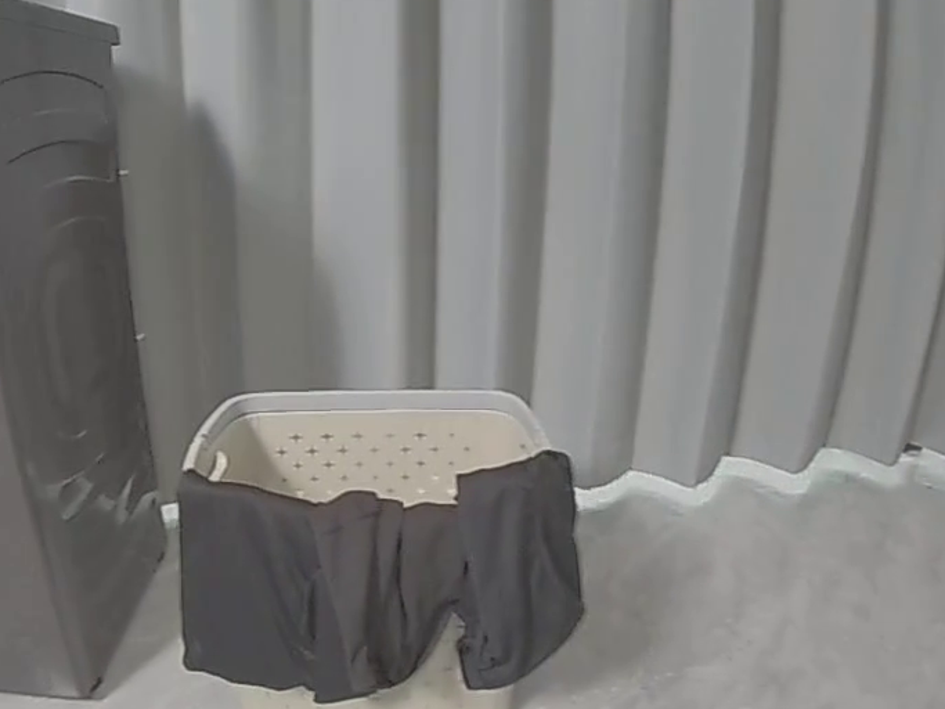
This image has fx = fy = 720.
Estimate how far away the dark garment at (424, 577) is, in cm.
72.5
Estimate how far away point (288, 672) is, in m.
0.697
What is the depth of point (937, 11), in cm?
105.6
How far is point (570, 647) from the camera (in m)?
0.950
